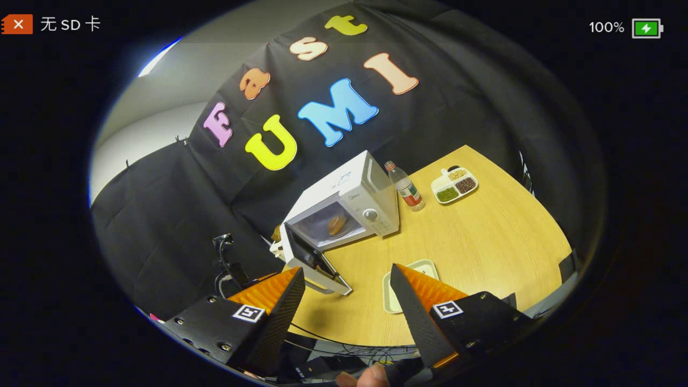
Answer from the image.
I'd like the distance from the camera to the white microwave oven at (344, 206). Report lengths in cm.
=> around 50.7 centimetres
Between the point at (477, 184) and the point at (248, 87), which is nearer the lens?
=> the point at (477, 184)
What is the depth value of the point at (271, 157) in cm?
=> around 89.9 centimetres
